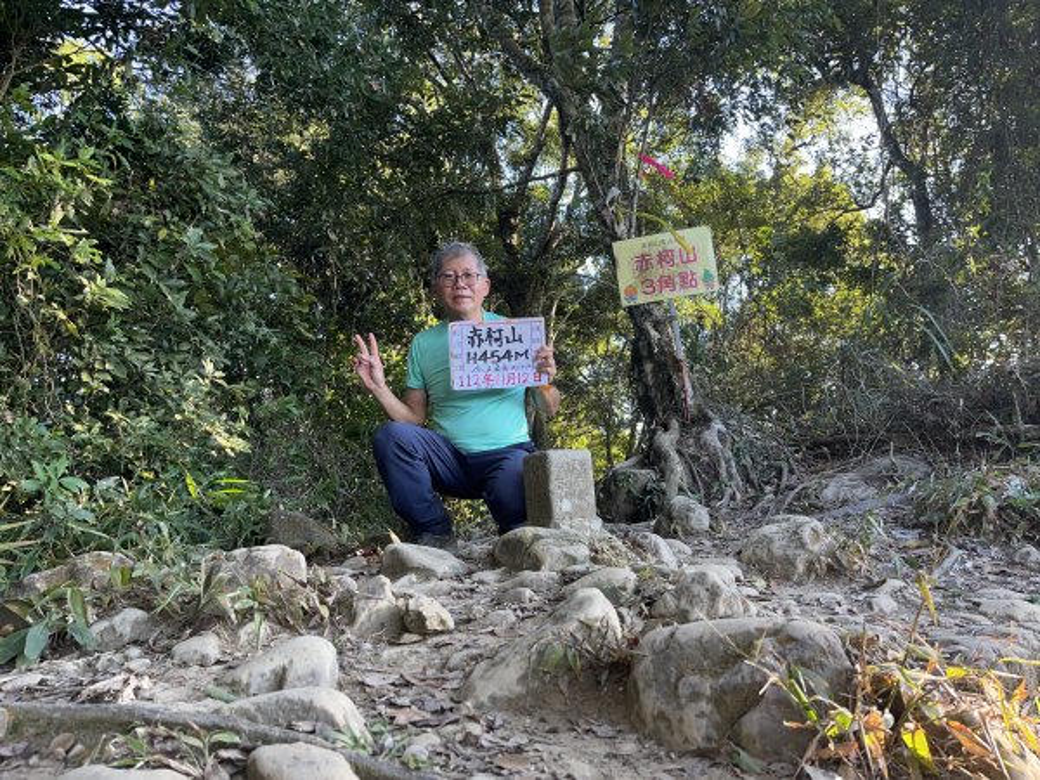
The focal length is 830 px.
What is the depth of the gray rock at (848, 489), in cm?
420.3
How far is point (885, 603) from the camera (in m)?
2.41
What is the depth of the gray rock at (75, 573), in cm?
250.8
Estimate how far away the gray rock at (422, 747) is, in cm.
163.8
